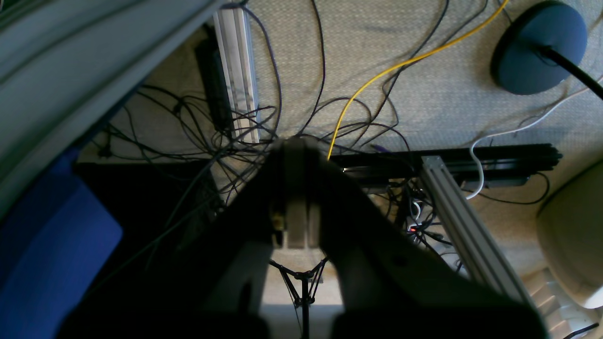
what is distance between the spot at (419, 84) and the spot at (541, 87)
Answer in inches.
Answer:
Looks like 11.9 in.
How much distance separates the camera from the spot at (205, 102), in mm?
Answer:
About 671 mm.
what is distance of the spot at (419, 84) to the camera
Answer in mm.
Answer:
Its depth is about 657 mm.
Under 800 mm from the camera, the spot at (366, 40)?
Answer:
yes
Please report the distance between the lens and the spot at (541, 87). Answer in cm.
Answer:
About 63.9 cm from the camera.
